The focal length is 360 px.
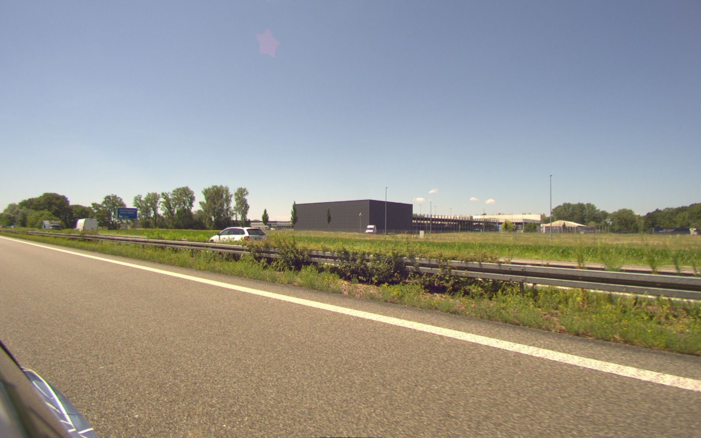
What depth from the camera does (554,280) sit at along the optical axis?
246 inches

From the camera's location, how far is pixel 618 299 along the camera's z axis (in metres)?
6.34

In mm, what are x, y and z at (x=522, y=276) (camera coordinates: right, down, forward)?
(3240, 1033, 6651)

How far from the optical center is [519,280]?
6672 millimetres

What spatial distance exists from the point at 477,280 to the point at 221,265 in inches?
329

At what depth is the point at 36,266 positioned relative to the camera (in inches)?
534

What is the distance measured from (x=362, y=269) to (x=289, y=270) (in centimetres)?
355

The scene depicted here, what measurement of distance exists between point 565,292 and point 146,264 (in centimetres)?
1345

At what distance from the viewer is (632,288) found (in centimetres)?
559

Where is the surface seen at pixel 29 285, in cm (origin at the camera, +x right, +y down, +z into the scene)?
(-777, 164, 897)

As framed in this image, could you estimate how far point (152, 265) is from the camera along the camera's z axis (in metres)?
13.6

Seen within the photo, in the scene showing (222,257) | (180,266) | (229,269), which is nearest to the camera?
(229,269)

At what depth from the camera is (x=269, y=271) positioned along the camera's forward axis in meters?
12.0

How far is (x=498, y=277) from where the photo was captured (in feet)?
22.5

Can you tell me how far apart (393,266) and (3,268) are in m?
14.0

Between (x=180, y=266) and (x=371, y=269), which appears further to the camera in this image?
(x=180, y=266)

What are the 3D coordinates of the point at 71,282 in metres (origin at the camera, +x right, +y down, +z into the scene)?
(-7.20, 1.66, 9.58)

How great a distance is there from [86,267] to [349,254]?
10115 mm

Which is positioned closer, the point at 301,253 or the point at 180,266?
the point at 301,253

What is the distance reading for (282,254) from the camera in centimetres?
1083

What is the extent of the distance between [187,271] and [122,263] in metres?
4.76

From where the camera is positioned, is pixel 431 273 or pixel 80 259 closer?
pixel 431 273

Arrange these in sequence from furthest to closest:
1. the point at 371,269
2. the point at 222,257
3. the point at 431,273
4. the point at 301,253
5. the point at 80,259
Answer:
the point at 80,259
the point at 222,257
the point at 301,253
the point at 371,269
the point at 431,273
